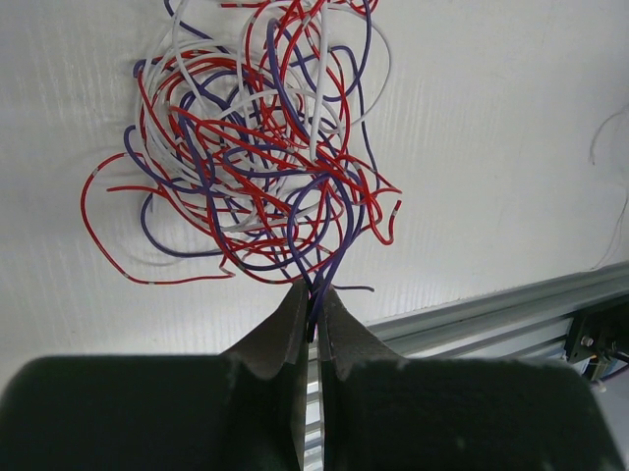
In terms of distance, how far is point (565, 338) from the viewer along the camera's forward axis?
0.440 m

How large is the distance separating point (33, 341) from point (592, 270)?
0.489 metres

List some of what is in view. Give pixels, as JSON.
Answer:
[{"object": "purple strand", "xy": [342, 231]}]

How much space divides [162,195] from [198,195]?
0.054 ft

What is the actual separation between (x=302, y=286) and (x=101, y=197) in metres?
0.107

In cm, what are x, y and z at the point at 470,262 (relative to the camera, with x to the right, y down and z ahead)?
(12.4, 1.7, 31.0)

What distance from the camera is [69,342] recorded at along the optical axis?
0.622 ft

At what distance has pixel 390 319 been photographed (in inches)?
11.41

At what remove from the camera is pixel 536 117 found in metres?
0.287

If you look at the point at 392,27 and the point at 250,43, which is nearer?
the point at 250,43

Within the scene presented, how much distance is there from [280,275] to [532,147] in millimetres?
220

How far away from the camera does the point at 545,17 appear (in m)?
0.257

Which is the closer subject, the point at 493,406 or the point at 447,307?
the point at 493,406

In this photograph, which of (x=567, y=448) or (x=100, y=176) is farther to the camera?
(x=100, y=176)

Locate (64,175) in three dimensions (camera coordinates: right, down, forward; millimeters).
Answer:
(-109, -29, 164)

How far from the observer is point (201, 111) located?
17.8 centimetres

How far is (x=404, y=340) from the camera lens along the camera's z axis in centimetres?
30.9

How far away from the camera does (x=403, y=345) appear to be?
30.9 centimetres
